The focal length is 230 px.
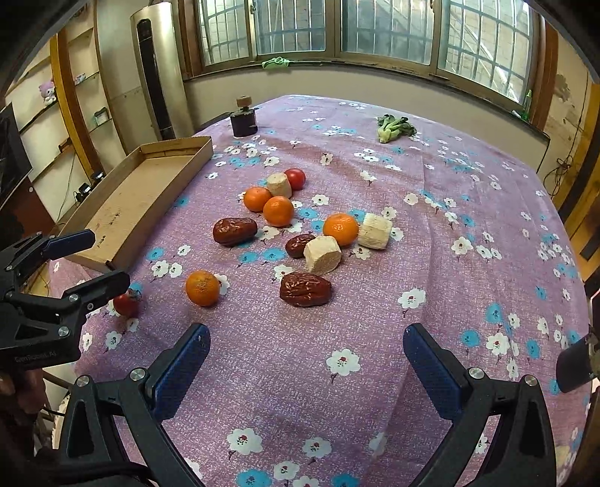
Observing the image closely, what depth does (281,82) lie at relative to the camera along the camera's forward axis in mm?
1226

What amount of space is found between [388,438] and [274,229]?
0.773 ft

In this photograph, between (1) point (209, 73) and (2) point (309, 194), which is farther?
(1) point (209, 73)

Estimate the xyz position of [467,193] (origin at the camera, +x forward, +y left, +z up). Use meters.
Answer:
(0.307, -0.269, 0.109)

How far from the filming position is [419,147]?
40.7 centimetres

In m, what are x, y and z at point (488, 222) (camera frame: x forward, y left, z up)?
(0.264, -0.274, 0.054)

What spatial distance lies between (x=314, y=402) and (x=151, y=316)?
173mm

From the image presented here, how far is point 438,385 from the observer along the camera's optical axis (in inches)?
2.71

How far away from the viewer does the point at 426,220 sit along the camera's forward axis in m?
0.259

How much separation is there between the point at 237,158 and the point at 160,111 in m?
1.767

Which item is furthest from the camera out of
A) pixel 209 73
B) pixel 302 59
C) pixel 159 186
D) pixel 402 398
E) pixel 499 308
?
pixel 209 73

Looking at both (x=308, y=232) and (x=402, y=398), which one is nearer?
(x=402, y=398)

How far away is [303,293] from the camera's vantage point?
18.6 centimetres

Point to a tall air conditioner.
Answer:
(159, 71)

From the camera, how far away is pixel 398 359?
16.3 cm

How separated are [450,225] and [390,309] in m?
0.144

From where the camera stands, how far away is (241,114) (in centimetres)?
41.5

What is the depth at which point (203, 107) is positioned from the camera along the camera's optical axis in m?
1.622
